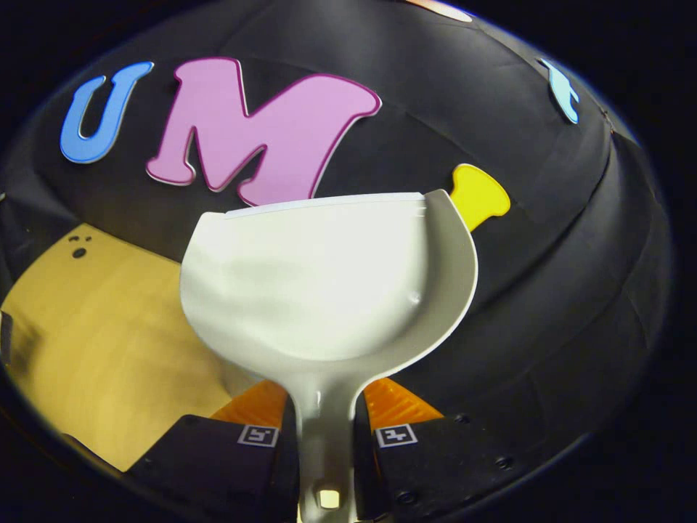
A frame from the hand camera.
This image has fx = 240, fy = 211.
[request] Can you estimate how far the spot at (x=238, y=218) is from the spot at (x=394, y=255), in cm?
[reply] 12.5
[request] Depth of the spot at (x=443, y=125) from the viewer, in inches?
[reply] 10.6
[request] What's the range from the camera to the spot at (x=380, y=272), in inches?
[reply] 6.2
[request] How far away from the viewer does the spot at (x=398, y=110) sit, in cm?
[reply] 25.7
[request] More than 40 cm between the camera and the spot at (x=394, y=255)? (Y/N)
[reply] N
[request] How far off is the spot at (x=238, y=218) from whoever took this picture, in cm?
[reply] 16.8
